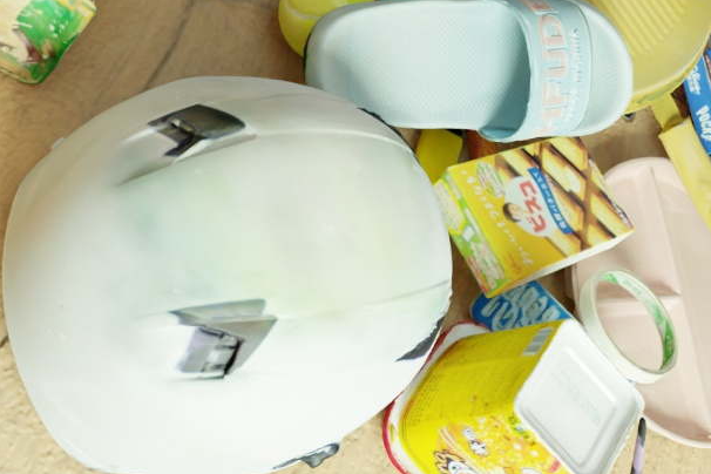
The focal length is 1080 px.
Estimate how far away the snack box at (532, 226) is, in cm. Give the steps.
Endpoints: (450, 238), (602, 174)
True size ≈ 11.5 cm
Apparent size = √((602 − 450)² + (238 − 174)²) = 165 px
Depth = focal length × true size / apparent size = 1080 × 11.5 / 165 = 75.3 cm
